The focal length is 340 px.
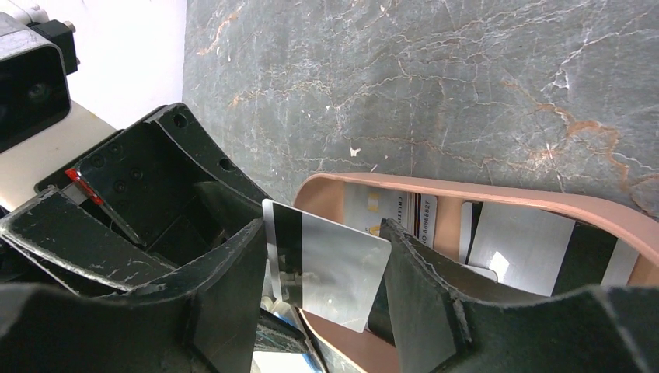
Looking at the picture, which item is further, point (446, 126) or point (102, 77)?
point (102, 77)

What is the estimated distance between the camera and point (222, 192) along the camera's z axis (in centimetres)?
17.7

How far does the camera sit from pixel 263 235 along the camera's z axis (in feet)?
0.461

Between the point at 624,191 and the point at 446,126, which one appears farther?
the point at 446,126

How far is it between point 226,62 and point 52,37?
31.2 cm

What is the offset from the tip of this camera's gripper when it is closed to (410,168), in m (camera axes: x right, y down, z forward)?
(0.050, -0.028, 0.046)

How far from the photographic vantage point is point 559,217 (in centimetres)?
12.6

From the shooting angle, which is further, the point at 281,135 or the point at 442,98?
the point at 281,135

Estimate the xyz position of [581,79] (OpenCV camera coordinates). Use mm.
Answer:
(97, -41, 127)

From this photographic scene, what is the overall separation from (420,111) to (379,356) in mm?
138

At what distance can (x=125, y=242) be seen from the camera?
139 millimetres

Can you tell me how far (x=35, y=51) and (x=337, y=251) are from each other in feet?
0.459

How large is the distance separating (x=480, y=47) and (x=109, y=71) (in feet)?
2.177

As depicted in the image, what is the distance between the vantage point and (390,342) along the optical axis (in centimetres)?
19.4

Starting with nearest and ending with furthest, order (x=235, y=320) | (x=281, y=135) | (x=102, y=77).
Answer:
1. (x=235, y=320)
2. (x=281, y=135)
3. (x=102, y=77)

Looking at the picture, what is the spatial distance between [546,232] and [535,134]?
0.136 ft

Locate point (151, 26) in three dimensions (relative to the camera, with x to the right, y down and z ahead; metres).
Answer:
(-0.323, -0.295, 0.608)

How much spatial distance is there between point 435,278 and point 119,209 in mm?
148

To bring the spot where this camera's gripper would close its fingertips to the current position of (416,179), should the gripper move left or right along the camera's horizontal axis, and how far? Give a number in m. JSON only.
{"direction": "right", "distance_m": 0.051}

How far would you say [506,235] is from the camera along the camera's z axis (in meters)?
0.143

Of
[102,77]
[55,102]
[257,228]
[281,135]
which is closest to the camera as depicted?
[257,228]

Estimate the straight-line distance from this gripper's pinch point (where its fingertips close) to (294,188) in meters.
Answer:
0.160

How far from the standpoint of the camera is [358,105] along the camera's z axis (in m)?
0.230

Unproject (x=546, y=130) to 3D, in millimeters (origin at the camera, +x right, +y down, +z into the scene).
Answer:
(90, -23, 137)

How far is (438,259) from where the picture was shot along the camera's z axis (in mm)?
95

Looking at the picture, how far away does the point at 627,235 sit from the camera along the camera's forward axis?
0.085 m

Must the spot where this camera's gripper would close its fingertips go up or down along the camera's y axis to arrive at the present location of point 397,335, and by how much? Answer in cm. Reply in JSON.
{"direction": "down", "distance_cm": 3.8}
